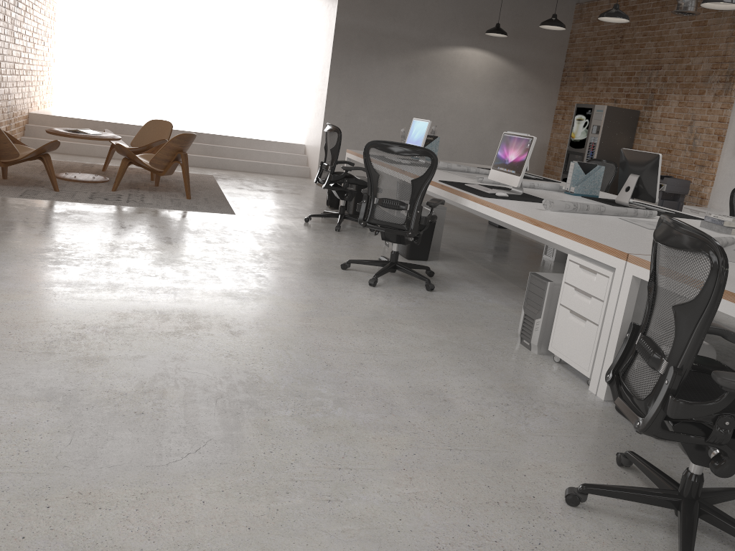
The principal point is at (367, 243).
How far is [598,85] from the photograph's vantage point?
410 inches

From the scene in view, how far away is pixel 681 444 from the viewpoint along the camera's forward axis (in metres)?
2.11

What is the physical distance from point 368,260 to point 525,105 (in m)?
7.27

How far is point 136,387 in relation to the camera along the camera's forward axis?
8.96 feet

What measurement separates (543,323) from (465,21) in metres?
8.02

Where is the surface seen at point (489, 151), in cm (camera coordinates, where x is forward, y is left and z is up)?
(1131, -218, 164)

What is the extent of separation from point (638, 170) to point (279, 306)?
11.1 feet

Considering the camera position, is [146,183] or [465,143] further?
[465,143]

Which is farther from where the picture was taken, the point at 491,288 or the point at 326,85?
the point at 326,85

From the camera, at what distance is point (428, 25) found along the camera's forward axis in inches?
410

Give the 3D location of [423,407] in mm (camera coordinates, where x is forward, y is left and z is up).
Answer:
(2920, -259, -753)

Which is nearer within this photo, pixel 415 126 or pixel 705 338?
pixel 705 338

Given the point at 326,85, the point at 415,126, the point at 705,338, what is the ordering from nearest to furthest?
the point at 705,338
the point at 415,126
the point at 326,85

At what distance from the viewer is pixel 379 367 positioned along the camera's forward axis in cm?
330

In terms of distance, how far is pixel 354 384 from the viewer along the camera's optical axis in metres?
3.05

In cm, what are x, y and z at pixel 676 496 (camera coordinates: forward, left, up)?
(222, -108, -89)

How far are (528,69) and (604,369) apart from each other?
29.0ft

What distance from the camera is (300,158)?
1114 centimetres

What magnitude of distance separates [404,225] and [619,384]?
2.59 m

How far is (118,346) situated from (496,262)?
4.02m

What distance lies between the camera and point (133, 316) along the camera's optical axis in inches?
139

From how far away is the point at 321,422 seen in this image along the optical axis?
2652mm

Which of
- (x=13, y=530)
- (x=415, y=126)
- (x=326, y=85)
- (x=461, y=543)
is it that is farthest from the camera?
(x=326, y=85)
